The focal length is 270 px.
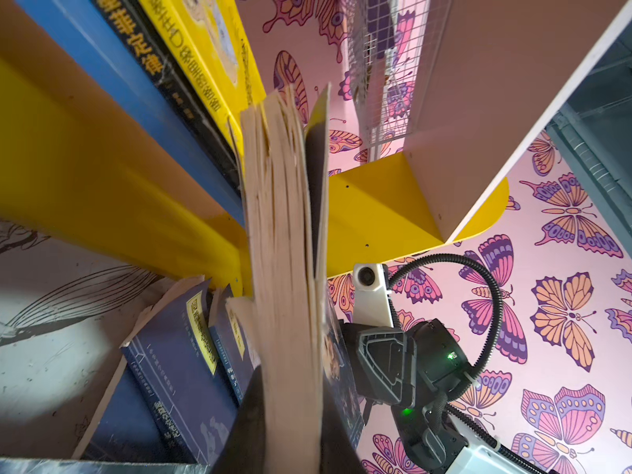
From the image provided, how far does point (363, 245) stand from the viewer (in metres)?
0.526

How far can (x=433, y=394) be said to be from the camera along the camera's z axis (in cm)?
35.1

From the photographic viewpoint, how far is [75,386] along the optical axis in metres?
0.184

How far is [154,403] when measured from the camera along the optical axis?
8.14 inches

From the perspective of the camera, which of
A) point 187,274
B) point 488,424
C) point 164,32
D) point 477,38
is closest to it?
point 164,32

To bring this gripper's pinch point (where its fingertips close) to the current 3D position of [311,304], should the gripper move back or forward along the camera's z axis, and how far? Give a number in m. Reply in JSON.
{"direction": "back", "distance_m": 0.020}

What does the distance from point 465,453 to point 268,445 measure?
1.264 ft

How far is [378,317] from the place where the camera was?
0.336 meters

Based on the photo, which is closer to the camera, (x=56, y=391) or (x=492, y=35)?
(x=56, y=391)

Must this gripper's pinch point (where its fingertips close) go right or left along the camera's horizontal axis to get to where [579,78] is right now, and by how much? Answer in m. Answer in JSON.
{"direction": "right", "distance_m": 0.191}

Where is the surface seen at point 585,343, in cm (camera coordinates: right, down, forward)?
(65.5, 24.4, 73.6)

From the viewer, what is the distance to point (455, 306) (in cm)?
79.8

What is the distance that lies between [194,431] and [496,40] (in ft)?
1.386

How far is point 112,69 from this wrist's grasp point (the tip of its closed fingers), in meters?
0.143

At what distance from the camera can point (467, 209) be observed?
384 millimetres

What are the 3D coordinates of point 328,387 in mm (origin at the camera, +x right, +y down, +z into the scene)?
(3, 43, 83)

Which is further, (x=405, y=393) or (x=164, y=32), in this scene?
(x=405, y=393)

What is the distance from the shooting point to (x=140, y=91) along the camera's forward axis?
0.402ft

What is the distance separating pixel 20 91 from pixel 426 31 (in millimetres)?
424

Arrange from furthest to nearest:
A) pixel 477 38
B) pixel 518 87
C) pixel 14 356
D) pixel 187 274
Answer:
pixel 187 274, pixel 477 38, pixel 518 87, pixel 14 356

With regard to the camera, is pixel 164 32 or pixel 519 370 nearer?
pixel 164 32

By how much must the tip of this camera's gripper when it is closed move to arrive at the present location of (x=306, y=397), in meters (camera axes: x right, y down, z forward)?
(0.008, -0.009, -0.022)

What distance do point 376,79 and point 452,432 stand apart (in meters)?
0.441

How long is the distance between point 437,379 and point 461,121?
29.4 cm

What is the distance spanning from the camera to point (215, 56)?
0.525ft

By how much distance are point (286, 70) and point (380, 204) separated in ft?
0.998

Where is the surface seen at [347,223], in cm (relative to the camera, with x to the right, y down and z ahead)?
(6.0, -2.6, 54.2)
